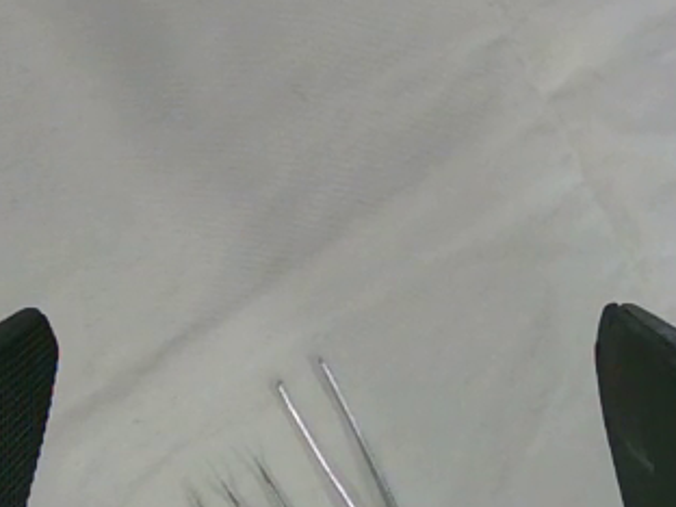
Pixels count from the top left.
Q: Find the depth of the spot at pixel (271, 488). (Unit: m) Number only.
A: 0.332
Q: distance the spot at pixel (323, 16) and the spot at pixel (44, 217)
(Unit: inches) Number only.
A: 4.6
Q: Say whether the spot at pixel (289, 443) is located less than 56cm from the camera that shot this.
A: yes
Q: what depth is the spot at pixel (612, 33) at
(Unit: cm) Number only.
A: 36.3
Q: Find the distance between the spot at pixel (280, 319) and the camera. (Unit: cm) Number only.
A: 32.8
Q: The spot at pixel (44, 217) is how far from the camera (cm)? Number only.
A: 30.0
